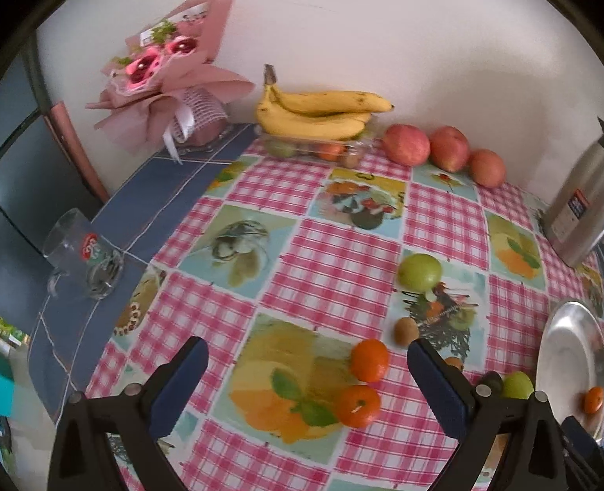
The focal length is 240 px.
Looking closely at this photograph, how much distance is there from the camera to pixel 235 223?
30.5cm

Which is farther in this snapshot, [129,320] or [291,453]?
[129,320]

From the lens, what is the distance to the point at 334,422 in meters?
0.161

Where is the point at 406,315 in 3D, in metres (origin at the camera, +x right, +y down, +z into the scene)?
(0.104, 0.068, 0.214)

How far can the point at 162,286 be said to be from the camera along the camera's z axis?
25.5 cm

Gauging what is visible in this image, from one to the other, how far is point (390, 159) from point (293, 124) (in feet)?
0.562

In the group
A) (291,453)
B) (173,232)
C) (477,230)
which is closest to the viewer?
(291,453)

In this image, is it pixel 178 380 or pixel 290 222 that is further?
pixel 290 222

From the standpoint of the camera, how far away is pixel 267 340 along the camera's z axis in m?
0.211

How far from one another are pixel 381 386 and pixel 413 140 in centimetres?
33.6

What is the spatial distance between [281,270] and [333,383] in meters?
0.129

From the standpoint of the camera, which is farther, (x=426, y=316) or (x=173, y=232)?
(x=173, y=232)

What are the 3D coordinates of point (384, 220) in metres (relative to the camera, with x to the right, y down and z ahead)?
(0.102, -0.032, 0.286)

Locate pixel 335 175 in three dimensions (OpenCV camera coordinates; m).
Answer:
(0.050, -0.105, 0.347)

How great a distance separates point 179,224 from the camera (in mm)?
316

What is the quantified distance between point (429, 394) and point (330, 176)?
12.48 inches

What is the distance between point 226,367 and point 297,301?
95 millimetres

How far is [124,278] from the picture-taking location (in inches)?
10.57

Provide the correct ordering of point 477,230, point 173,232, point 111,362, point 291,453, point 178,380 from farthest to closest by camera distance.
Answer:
point 173,232, point 477,230, point 111,362, point 291,453, point 178,380

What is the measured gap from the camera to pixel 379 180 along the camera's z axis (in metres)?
0.335

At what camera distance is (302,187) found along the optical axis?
329 millimetres

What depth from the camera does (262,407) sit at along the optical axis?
6.81 inches

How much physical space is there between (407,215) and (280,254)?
169 mm
